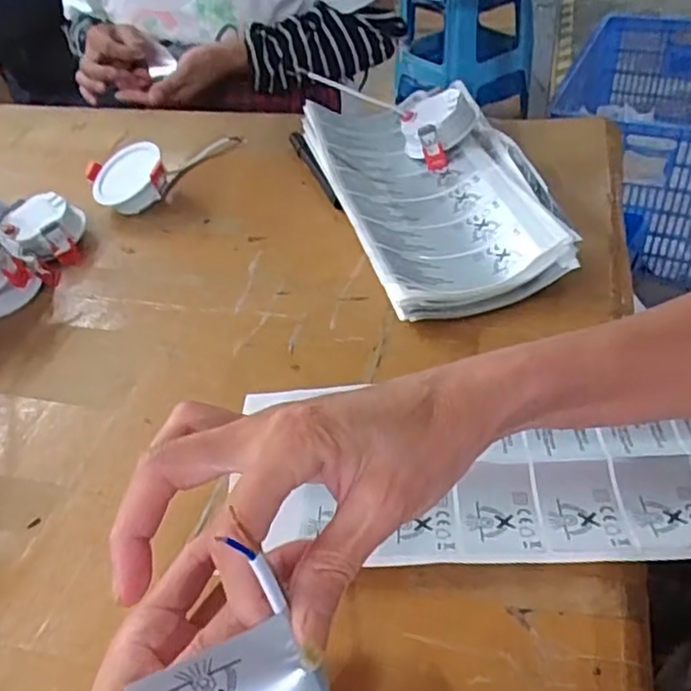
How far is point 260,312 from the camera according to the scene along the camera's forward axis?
0.500 metres

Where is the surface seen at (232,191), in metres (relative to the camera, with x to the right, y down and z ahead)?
(-0.107, -0.146, 0.638)

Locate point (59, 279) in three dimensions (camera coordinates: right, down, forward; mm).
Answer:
(-236, -55, 555)

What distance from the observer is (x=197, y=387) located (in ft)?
1.468

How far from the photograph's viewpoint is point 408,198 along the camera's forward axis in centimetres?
55.9

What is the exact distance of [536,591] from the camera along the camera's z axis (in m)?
0.323

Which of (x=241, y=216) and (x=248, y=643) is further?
(x=241, y=216)

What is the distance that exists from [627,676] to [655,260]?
5.191ft

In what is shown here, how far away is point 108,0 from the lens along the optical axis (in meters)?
0.951

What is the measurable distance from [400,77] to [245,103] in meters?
1.679

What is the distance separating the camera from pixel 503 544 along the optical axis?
33.6 cm

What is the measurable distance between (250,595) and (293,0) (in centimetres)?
84.6

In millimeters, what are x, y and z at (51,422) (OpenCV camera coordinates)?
(-191, 50, 437)

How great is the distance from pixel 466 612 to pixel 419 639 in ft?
0.086

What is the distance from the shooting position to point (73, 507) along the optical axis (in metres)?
0.387

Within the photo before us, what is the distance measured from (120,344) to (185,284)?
0.257ft

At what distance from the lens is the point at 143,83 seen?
854 millimetres

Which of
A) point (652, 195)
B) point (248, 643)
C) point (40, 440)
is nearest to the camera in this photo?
point (248, 643)

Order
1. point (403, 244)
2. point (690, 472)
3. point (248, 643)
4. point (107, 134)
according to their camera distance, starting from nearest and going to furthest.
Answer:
point (248, 643) → point (690, 472) → point (403, 244) → point (107, 134)

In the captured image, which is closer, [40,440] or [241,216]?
[40,440]

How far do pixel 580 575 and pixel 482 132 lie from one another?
1.348 ft

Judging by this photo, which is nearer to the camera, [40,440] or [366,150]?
[40,440]

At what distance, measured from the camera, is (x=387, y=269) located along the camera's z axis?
457 millimetres
